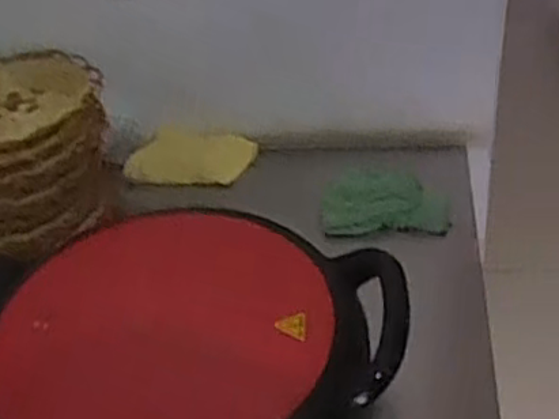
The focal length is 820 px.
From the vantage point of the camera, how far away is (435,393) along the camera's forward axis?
0.793m

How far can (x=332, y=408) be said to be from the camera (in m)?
0.609

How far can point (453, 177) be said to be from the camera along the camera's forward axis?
917mm

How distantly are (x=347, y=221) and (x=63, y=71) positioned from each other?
1.184 ft

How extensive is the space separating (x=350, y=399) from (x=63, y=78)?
52.3 centimetres

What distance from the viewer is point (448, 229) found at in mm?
885

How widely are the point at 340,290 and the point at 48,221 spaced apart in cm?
34.7

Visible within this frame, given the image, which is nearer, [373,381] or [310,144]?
[373,381]

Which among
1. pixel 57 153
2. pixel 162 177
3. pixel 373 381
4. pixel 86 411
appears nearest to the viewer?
pixel 373 381

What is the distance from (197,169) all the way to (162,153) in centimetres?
4.5

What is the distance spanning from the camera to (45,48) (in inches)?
39.05

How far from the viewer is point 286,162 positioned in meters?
1.024

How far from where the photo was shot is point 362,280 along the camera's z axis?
0.703m

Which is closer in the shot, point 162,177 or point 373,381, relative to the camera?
point 373,381

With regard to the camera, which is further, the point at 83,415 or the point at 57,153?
the point at 57,153

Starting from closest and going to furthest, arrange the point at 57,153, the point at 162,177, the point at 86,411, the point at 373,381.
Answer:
the point at 373,381, the point at 86,411, the point at 57,153, the point at 162,177

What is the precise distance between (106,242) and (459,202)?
1.291 feet

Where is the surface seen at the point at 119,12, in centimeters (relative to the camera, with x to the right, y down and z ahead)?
(-17.7, -21.8, 92.8)

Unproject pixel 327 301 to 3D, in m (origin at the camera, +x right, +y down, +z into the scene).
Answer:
(0.041, 0.078, 0.689)

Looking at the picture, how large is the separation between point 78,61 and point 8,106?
9.4 cm

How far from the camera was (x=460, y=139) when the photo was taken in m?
1.004

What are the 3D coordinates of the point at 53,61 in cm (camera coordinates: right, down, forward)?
(-25.1, -16.5, 93.9)

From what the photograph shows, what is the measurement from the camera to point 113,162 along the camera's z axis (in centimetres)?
99.7
